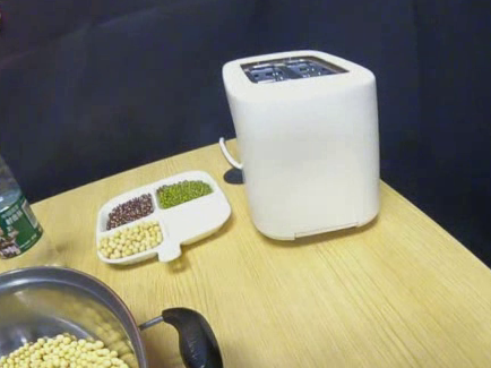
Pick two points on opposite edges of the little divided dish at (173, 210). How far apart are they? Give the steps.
Physical size: about 15.7 cm
Edge pixels: (95, 245), (226, 198)
Size in pixels = sqrt((226 - 95)^2 + (245 - 198)^2) = 139 px
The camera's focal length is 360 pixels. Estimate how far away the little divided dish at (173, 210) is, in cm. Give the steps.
Distance from the camera = focal length * physical size / size in pixels = 360 * 15.7 / 139 = 40.7 cm
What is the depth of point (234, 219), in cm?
39.3
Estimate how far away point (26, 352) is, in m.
0.256
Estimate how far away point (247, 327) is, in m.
0.266
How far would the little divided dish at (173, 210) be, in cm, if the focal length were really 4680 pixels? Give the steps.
Distance from the camera = focal length * physical size / size in pixels = 4680 * 15.7 / 139 = 528.6 cm
